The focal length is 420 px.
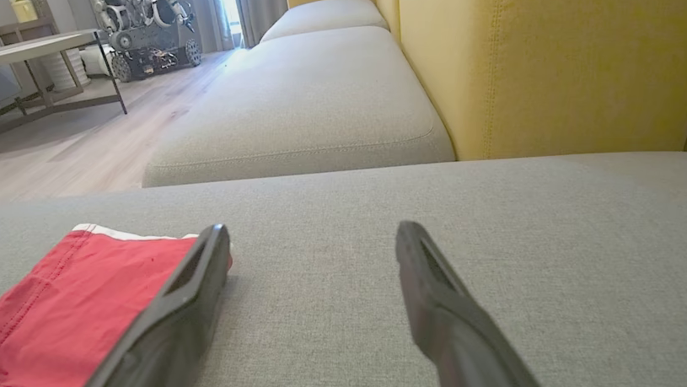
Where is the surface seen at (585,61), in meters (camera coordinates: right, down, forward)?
(0.312, -0.171, 0.564)

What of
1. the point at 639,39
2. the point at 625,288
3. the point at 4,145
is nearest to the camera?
the point at 625,288

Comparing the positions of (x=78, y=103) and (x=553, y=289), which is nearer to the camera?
(x=553, y=289)

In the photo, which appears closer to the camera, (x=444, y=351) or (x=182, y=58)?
(x=444, y=351)

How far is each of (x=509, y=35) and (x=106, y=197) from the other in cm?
57.8

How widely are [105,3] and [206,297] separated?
3.973 metres

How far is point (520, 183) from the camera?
1.447 feet

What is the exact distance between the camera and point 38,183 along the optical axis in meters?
1.559

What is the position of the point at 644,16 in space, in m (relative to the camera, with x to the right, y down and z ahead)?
(0.369, -0.218, 0.536)

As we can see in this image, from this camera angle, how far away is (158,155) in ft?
2.405

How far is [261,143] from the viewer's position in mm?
710

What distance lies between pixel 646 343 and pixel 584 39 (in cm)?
42.6

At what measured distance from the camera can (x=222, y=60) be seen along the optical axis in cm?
334.9

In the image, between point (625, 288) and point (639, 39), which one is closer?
point (625, 288)

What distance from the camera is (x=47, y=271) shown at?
29.6 centimetres

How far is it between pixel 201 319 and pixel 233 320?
235mm

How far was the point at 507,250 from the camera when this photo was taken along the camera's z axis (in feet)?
1.121

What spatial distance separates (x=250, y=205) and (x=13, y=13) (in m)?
3.565

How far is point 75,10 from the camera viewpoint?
3.422m

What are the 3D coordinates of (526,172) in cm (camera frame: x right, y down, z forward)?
(19.6, -2.2, 46.6)

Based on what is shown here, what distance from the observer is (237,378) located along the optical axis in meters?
0.260

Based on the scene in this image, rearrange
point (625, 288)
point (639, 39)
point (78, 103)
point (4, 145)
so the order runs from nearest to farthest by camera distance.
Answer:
point (625, 288)
point (639, 39)
point (4, 145)
point (78, 103)

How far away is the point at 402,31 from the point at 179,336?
59.44 inches
